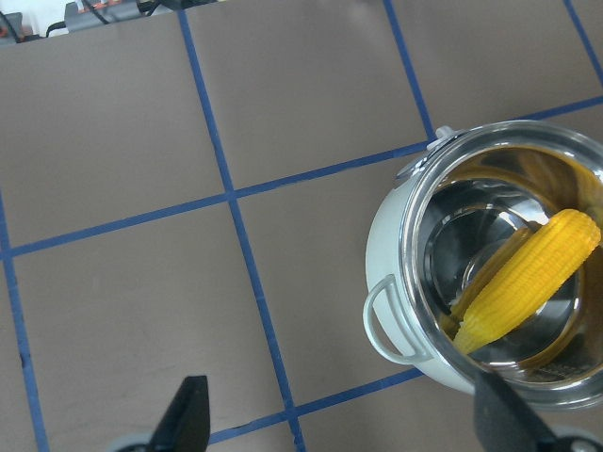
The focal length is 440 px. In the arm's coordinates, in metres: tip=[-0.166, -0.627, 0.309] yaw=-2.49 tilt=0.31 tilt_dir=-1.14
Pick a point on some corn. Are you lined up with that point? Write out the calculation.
Corn: pixel (556, 251)
Where the gripper would land: (296, 338)
Offset right in the image ≈ 0.235 m
Offset up in the image ≈ 0.079 m
Image right, in the arm's axes = (cos(yaw), sin(yaw)) = (cos(-2.49), sin(-2.49)) = (-0.795, -0.606)
Image up, in the arm's axes = (-sin(yaw), cos(yaw)) = (0.606, -0.795)
Move = offset right × image right + offset up × image up = 0.235 × (-0.795, -0.606) + 0.079 × (0.606, -0.795) = (-0.139, -0.205) m
New position = tip + move = (-0.166, -0.627) + (-0.139, -0.205) = (-0.305, -0.832) m
Distance to move = √((-0.139)² + (-0.205)²) = 0.248 m
Lined up (within 0.02 m)? 0.248 ≥ 0.02, so no
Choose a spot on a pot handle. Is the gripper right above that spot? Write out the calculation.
Pot handle: pixel (386, 284)
Where the gripper would land: (296, 338)
Offset right in the image ≈ 0.068 m
Offset up in the image ≈ 0.048 m
Image right, in the arm's axes = (cos(yaw), sin(yaw)) = (cos(-2.49), sin(-2.49)) = (-0.795, -0.606)
Image up, in the arm's axes = (-sin(yaw), cos(yaw)) = (0.606, -0.795)
Move = offset right × image right + offset up × image up = 0.068 × (-0.795, -0.606) + 0.048 × (0.606, -0.795) = (-0.025, -0.079) m
New position = tip + move = (-0.166, -0.627) + (-0.025, -0.079) = (-0.191, -0.706) m
Distance to move = √((-0.025)² + (-0.079)²) = 0.083 m
Lined up (within 0.02 m)? 0.083 ≥ 0.02, so no
